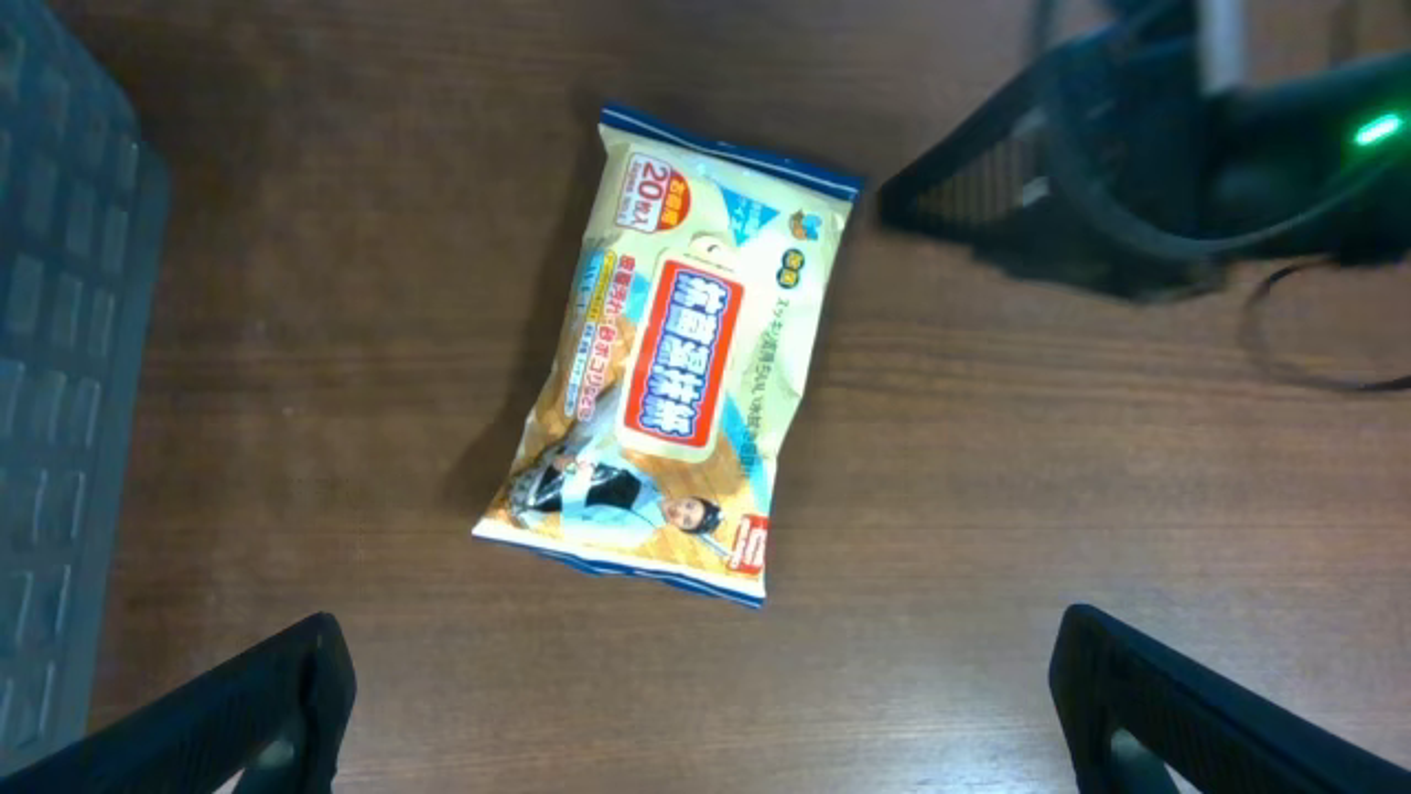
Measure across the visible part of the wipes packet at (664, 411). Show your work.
Actual span ≈ 21.7 cm
Opposite edges: (615, 573), (745, 151)
Span in pixels = √((745 − 615)² + (573 − 151)²) = 442 px
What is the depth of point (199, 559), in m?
0.327
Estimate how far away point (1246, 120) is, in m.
0.216
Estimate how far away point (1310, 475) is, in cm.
41.1
